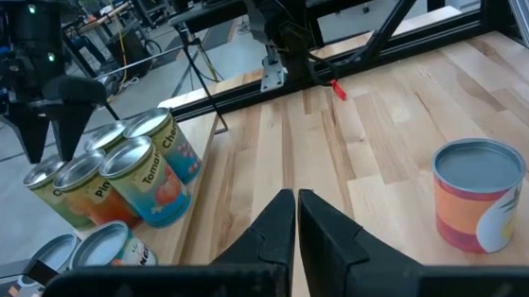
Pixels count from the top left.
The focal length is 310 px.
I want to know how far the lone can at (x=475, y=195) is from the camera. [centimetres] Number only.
23.4
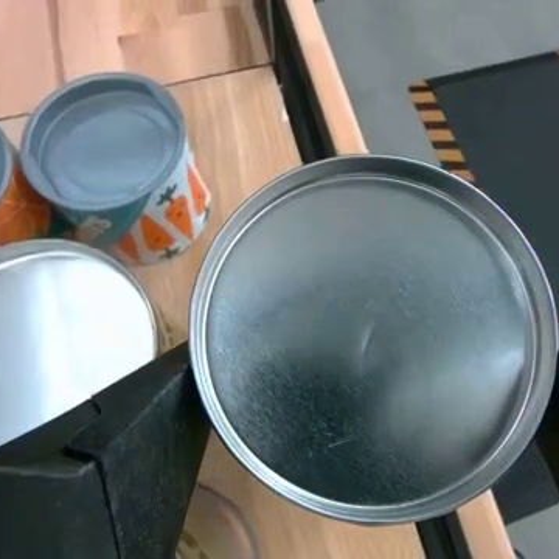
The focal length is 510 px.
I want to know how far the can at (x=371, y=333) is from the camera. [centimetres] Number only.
9.0
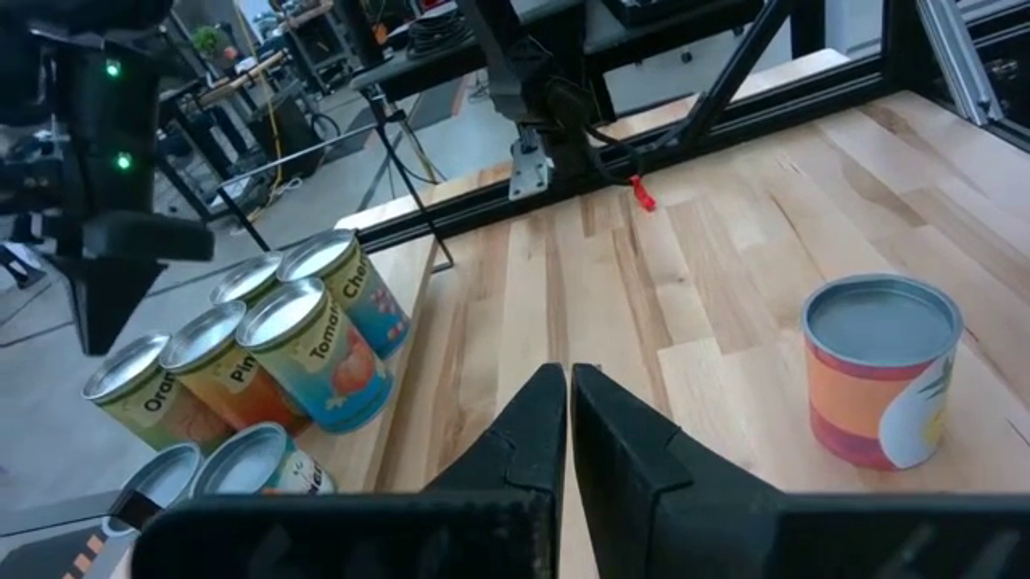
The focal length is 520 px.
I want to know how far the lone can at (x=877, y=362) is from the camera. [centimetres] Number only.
24.1
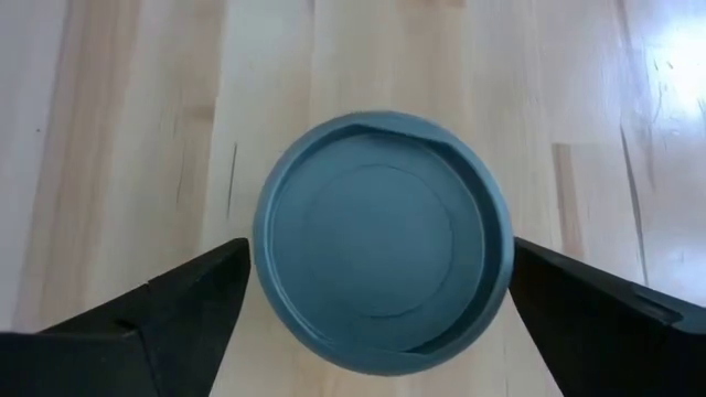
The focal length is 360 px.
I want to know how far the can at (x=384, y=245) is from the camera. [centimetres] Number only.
9.3
